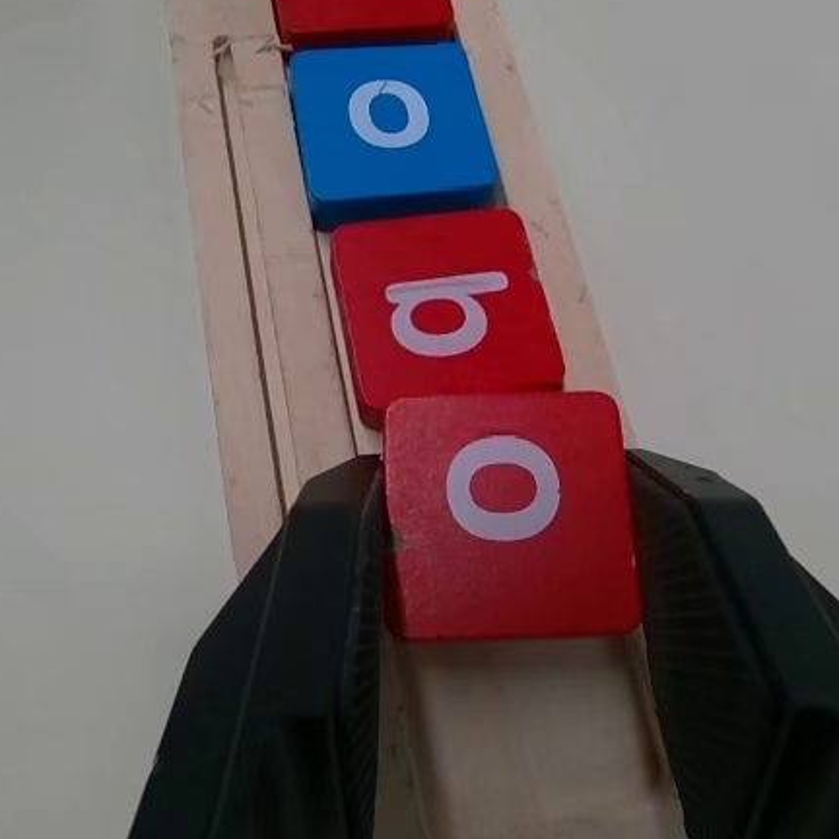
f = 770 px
Query: Could you estimate how far the blue block is from the camera?
Result: 0.125 m.
Query: To pick up the blue block, how wide is it across?
Result: About 0.031 m, judging by the image.
